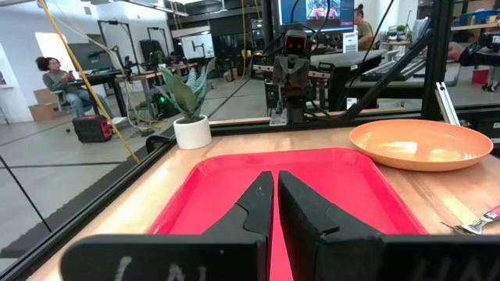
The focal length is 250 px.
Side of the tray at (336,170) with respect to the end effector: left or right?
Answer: right
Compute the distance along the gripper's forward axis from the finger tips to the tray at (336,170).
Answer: approx. 348mm
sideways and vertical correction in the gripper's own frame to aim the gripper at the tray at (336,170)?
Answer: right 152mm; down 163mm
